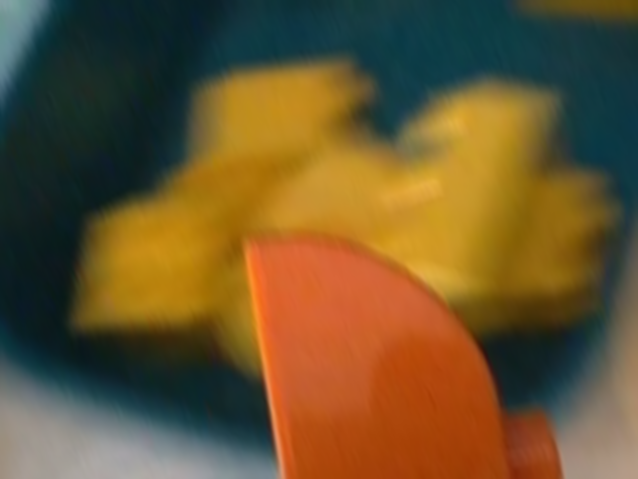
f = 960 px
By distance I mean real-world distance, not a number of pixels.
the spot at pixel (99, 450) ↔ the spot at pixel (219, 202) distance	3 in
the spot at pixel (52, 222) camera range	10 in
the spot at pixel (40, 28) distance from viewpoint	10 in
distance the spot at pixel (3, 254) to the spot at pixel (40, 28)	2 in
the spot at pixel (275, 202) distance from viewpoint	10 in
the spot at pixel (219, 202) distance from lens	10 in
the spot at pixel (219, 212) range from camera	10 in
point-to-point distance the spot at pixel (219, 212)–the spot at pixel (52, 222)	2 in
